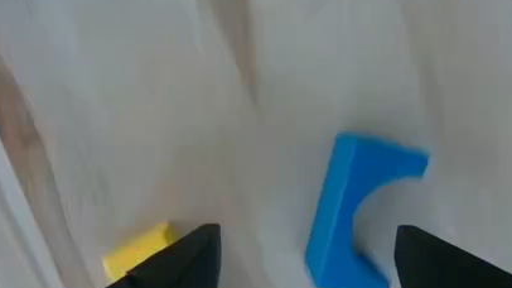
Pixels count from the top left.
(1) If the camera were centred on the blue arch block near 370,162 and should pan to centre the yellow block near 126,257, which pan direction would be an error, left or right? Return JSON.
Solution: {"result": "right"}
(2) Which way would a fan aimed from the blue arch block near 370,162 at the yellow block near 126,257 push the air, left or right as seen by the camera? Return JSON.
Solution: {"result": "left"}
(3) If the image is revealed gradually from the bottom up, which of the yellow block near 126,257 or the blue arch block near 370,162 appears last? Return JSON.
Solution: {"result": "the blue arch block"}
